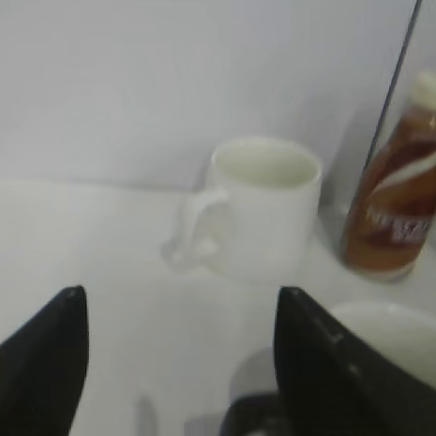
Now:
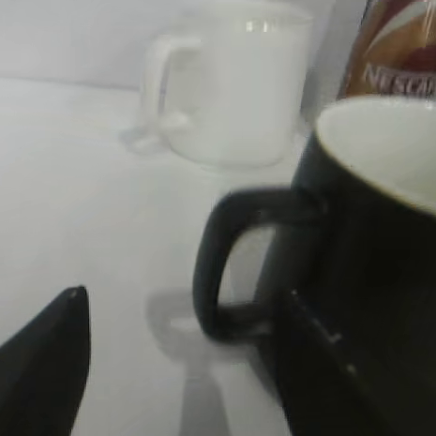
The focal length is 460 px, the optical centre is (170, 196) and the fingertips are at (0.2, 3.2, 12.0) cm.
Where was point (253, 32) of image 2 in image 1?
[268, 194]
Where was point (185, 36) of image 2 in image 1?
[215, 192]
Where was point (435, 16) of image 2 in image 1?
[428, 176]
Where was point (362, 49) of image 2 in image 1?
[365, 193]
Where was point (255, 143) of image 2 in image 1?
[271, 265]
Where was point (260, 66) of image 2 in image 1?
[274, 216]
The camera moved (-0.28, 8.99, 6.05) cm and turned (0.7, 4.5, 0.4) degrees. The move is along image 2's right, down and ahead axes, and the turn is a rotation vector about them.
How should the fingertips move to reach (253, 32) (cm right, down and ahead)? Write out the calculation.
Match in image 1: (268, 194)
Lens distortion: small
Without the rotation = (268, 194) rotated by (-0.7, -4.5, -0.4) degrees = (231, 199)
Disparity in y = 199 − 32 = 167 px
Pixels from centre = 199 − 196 = 3 px
Depth = (focal length × move down − pixels from centre × move ahead) / disparity = (460 × 8.99 − 3 × 6.05) / 167 = (4135.4 − 18.15) / 167 = 4117.25 / 167 = 24.7 cm
Right of the camera = (x − centre x) × depth / focal length = (253 − 170) × 24.7 / 460 = 4.5 cm
Down from the camera = (y − centre y) × depth / focal length = (32 − 196) × 24.7 / 460 = -8.8 cm
From the fingertips = (right, down, depth) − fingertips = (4.5, -8.8, 24.7) − (0.2, 3.2, 12.0) = (4.3, -12.0, 12.7) cm
Would closing now pinch that exact spot? no
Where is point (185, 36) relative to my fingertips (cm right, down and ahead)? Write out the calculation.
Match in image 1: (215, 192)
Lens distortion: small
Without the rotation = (215, 192) rotated by (-0.7, -4.5, -0.4) degrees = (179, 197)
Disparity in y = 197 − 36 = 161 px
Pixels from centre = 197 − 196 = 1 px
Depth = (focal length × move down − pixels from centre × move ahead) / disparity = (460 × 8.99 − 1 × 6.05) / 161 = (4135.4 − 6.05) / 161 = 4129.35 / 161 = 25.6 cm
Right of the camera = (x − centre x) × depth / focal length = (185 − 170) × 25.6 / 460 = 0.8 cm
Down from the camera = (y − centre y) × depth / focal length = (36 − 196) × 25.6 / 460 = -8.9 cm
From the fingertips = (right, down, depth) − fingertips = (0.8, -8.9, 25.6) − (0.2, 3.2, 12.0) = (0.6, -12.1, 13.6) cm
Would closing now pinch that exact spot? no
